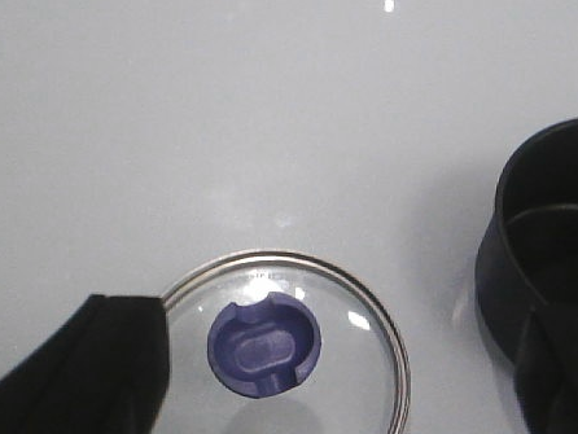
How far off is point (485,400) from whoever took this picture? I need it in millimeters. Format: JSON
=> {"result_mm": 378}
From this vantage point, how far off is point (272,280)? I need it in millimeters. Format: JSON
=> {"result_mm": 427}
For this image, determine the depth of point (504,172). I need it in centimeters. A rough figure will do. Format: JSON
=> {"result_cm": 36}
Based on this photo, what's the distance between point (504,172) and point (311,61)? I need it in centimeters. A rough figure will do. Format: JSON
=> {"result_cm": 24}
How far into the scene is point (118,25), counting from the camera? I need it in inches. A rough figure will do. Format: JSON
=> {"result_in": 23}
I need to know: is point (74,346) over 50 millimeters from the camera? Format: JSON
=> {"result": true}
